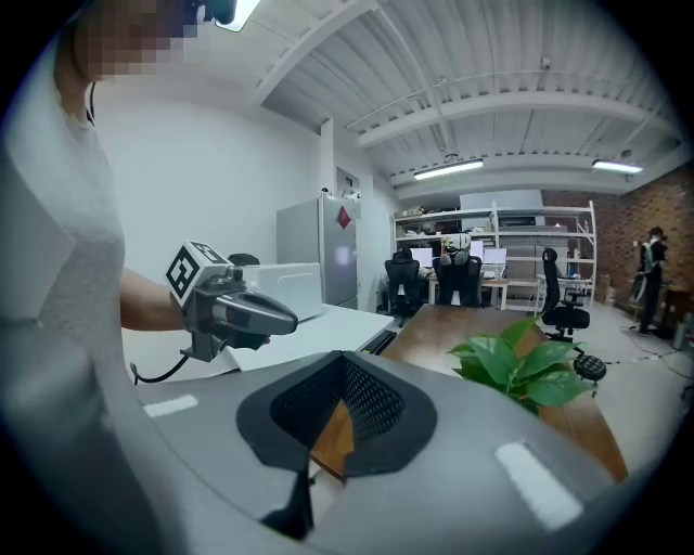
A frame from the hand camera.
1. What's the camera's distance to the spot at pixel (428, 152)? Round it. Tell me briefly.
Depth: 233 centimetres.
2. which of the spot at pixel (308, 157) and the spot at pixel (278, 163) does the camera see from farther away
Answer in a sentence.
The spot at pixel (308, 157) lies farther out.
3. Which has more distance from the camera: the spot at pixel (398, 138) or the spot at pixel (221, 292)? Tell me briefly.
The spot at pixel (398, 138).
4. Estimate how far from the lens the spot at pixel (474, 181) is. Round it. Answer in a sentence.
That's 257 centimetres.
5. Between the spot at pixel (373, 261) and the spot at pixel (428, 152), how far is it? Round it. Tell me briefly.
Straight line: 224 centimetres.
6. Tell me the distance from the camera to the spot at pixel (373, 261). Round it. Tell me briefly.
255 centimetres from the camera.
